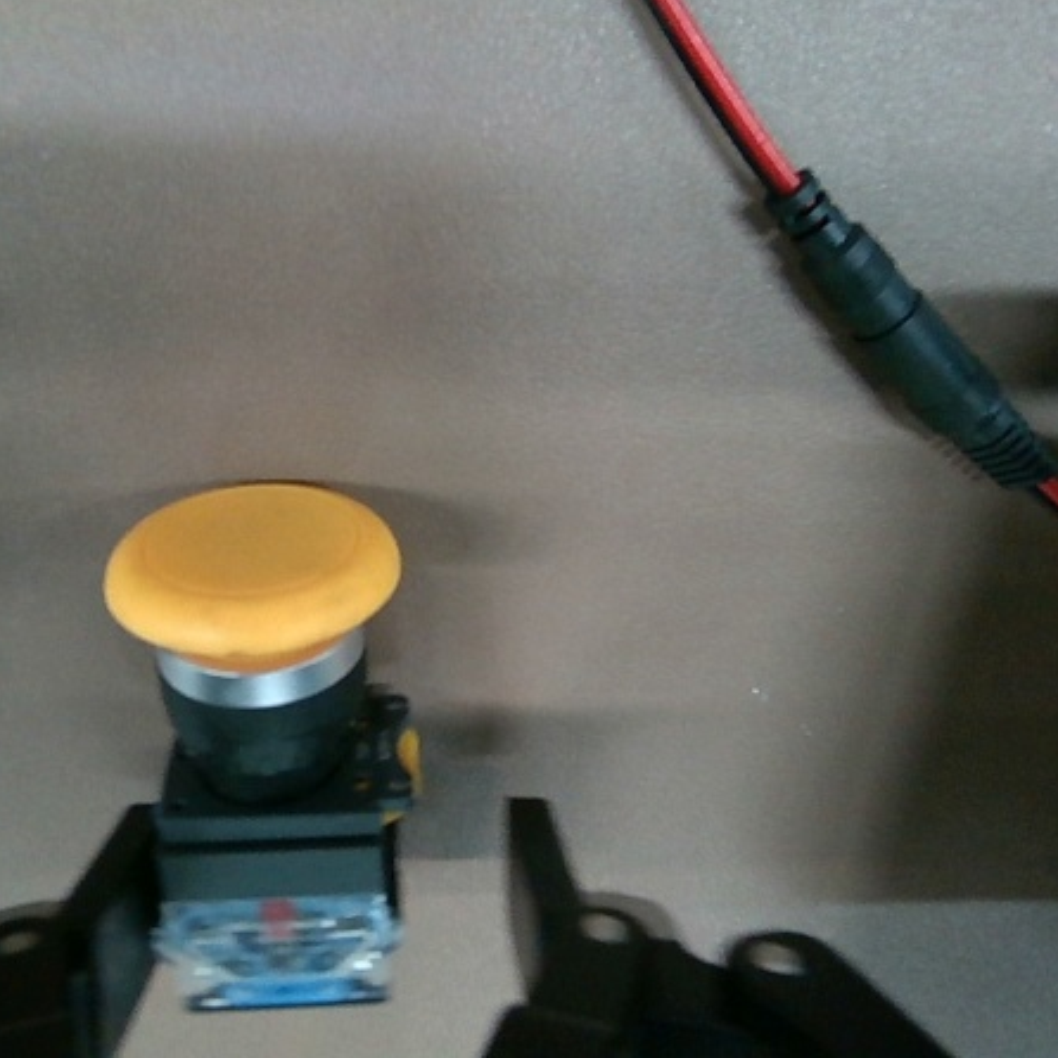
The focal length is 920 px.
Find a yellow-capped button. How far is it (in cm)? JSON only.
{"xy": [245, 577], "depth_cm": 11.6}
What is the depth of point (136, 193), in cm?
12.2
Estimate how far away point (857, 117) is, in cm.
12.1
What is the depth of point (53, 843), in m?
0.163
